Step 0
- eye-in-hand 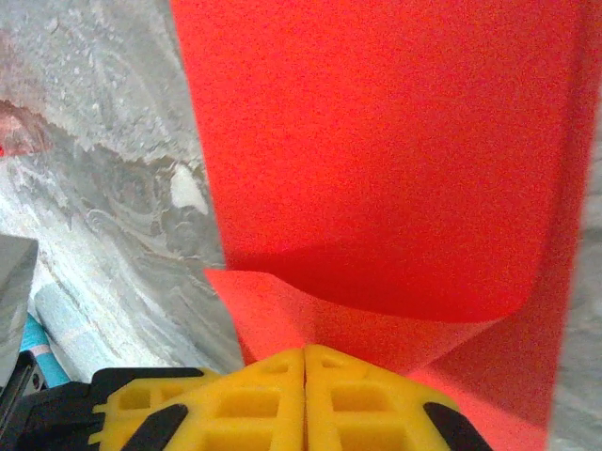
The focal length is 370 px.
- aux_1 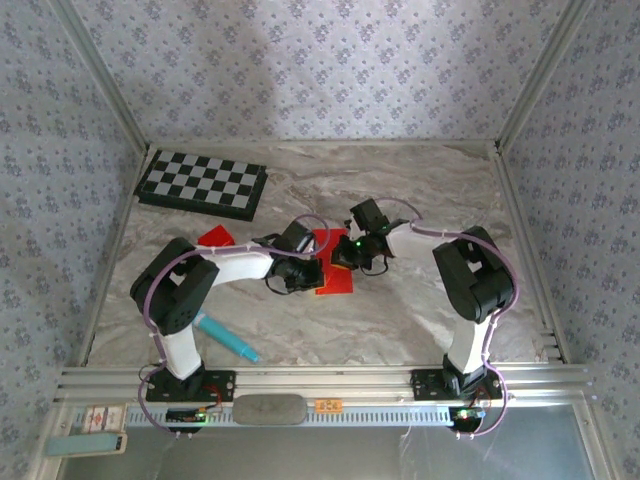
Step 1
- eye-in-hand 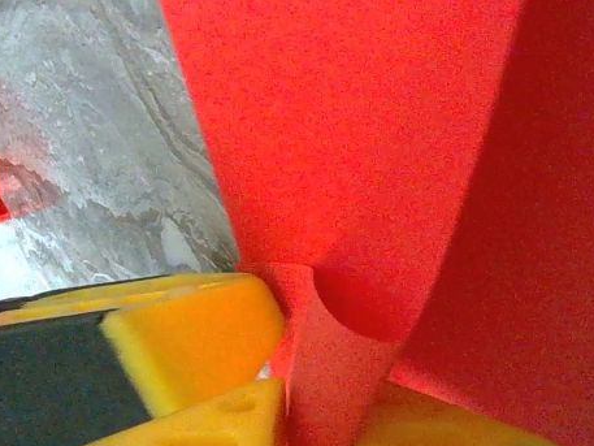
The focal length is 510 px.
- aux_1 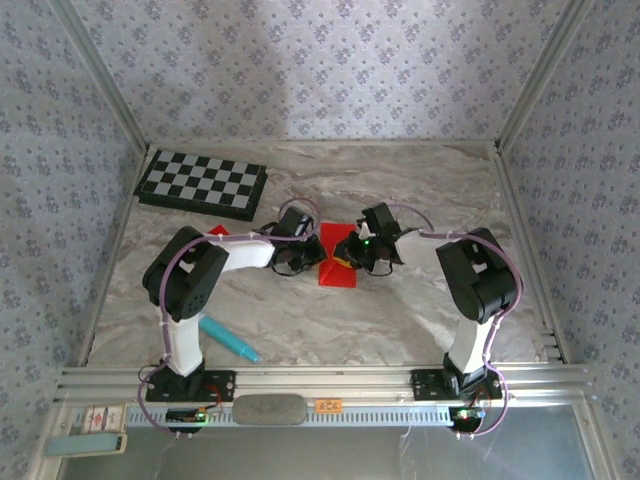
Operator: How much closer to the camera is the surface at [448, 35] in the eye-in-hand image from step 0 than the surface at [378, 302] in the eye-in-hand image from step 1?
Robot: 3.0 cm
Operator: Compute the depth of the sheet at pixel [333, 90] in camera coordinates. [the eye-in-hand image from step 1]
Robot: 8.7 cm
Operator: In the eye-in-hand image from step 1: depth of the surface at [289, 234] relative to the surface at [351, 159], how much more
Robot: 2.2 cm
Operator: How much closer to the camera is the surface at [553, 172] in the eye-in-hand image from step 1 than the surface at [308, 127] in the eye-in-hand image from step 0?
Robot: 2.9 cm
